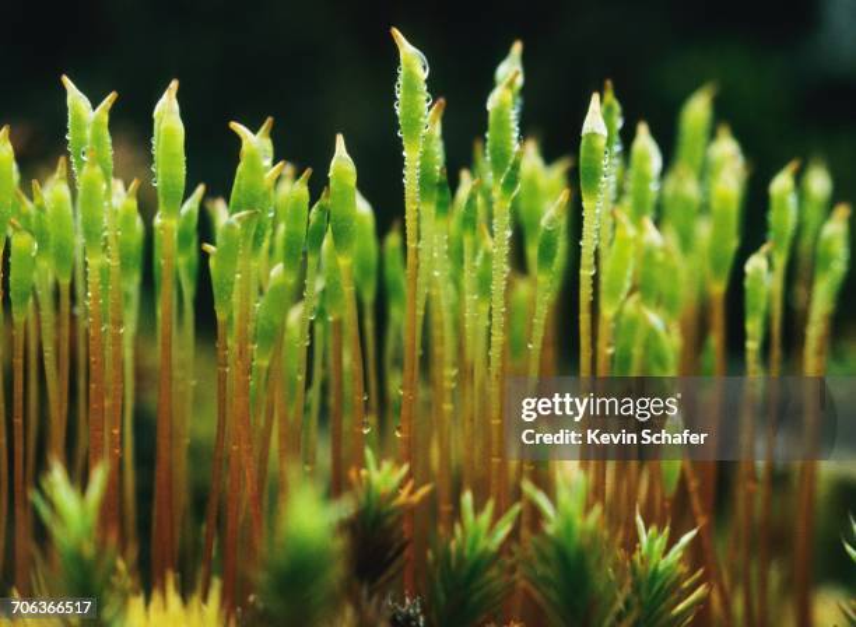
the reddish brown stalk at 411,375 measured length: 0.8 inches
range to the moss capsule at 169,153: 2.9 inches
